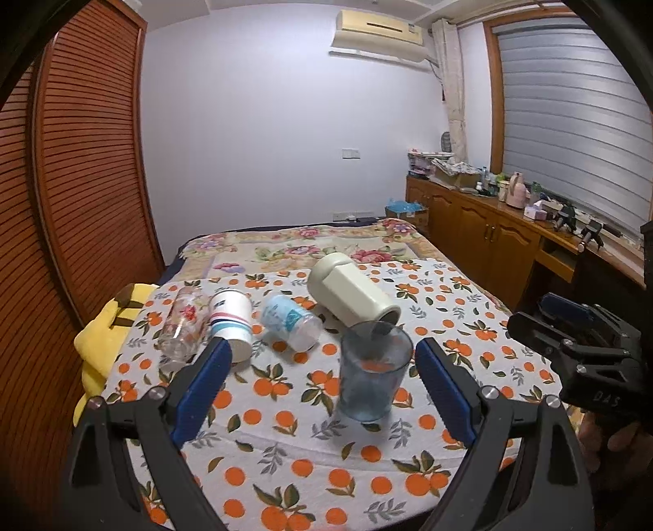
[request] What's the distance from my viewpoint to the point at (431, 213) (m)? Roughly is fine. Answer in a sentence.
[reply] The point at (431, 213) lies at roughly 2.0 m from the camera.
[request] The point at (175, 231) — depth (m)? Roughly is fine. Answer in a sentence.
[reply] The range from the camera to the point at (175, 231) is 2.0 m.
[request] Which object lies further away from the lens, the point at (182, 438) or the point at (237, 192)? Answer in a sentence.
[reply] Looking at the point at (182, 438) and the point at (237, 192), the one further back is the point at (237, 192).
